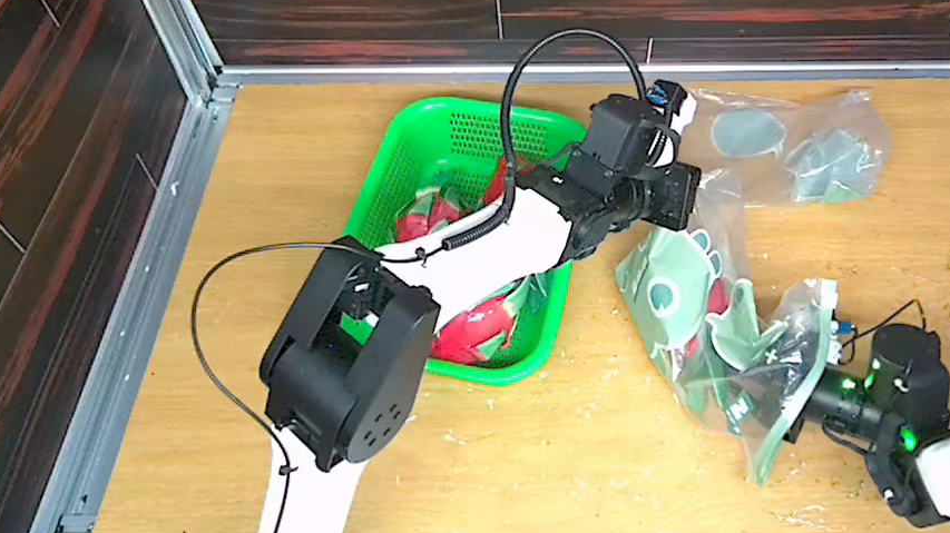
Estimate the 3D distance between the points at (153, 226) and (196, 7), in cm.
31.8
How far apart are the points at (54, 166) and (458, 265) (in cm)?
58.9
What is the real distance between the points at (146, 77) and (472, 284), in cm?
74.6
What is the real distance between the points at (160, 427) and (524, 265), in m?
0.49
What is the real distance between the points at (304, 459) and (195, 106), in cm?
85.2
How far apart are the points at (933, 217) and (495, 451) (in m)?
0.64
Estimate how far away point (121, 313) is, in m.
1.03
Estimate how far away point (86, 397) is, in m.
0.97
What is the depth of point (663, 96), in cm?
82.0
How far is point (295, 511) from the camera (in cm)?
58.2
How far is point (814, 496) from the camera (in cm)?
85.2
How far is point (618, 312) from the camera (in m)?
0.99
